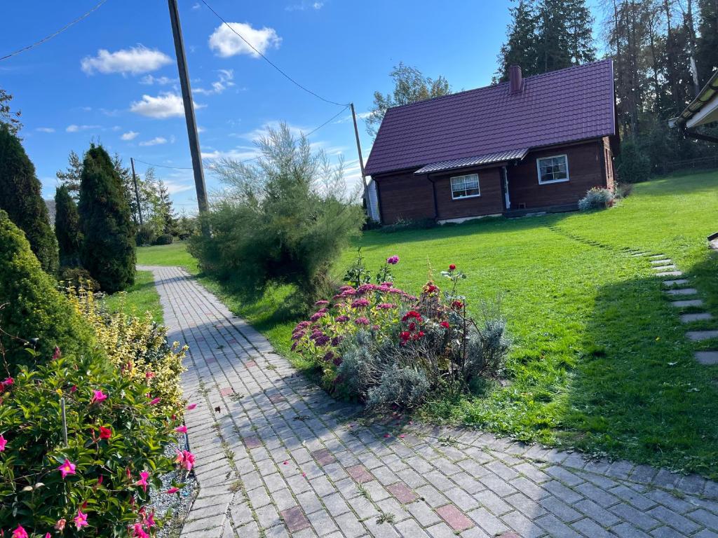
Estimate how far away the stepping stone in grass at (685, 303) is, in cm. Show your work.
Edges: (671, 304), (702, 302)
Actual size ≈ 37.1 cm
Apparent size = √((702 − 671)² + (304 − 302)²) = 31 px
Focal length ≈ 500 px
Depth = focal length × actual size ÷ apparent size = 500 × 37.1 ÷ 31 = 598.4 cm
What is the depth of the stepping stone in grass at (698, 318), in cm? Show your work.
Edges: (680, 318), (712, 315)
Actual size ≈ 34.0 cm
Apparent size = √((712 − 680)² + (318 − 315)²) = 32 px
Depth = focal length × actual size ÷ apparent size = 500 × 34.0 ÷ 32 = 531.2 cm
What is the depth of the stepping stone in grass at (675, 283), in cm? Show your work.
Edges: (663, 283), (688, 281)
Actual size ≈ 34.8 cm
Apparent size = √((688 − 663)² + (283 − 281)²) = 25 px
Depth = focal length × actual size ÷ apparent size = 500 × 34.8 ÷ 25 = 696.0 cm
